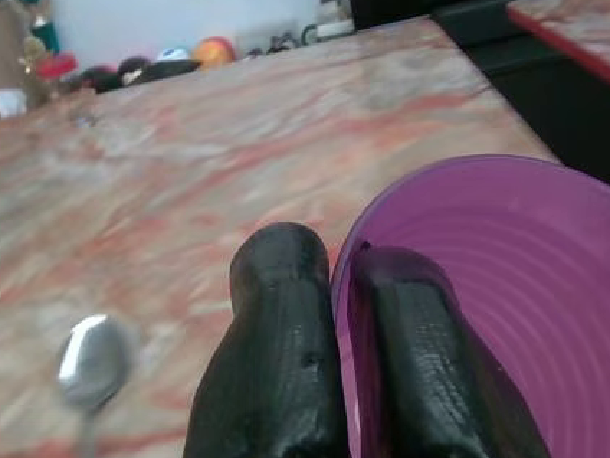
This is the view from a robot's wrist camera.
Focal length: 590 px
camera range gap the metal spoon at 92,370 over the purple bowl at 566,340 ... 0.185 m
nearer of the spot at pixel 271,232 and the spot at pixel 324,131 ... The spot at pixel 271,232
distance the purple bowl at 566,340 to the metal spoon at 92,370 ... 0.257 m
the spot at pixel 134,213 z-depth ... 0.511 m
